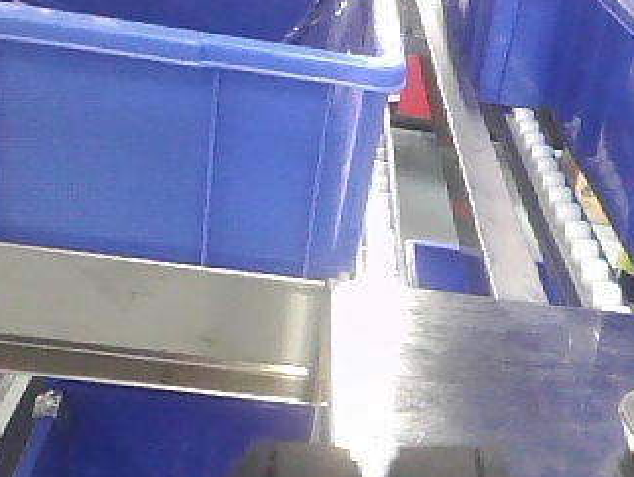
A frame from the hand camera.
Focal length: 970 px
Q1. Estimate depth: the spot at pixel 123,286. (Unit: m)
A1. 0.619

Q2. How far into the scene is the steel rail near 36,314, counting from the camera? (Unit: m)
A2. 0.632

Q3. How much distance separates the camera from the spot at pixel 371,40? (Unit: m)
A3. 0.643

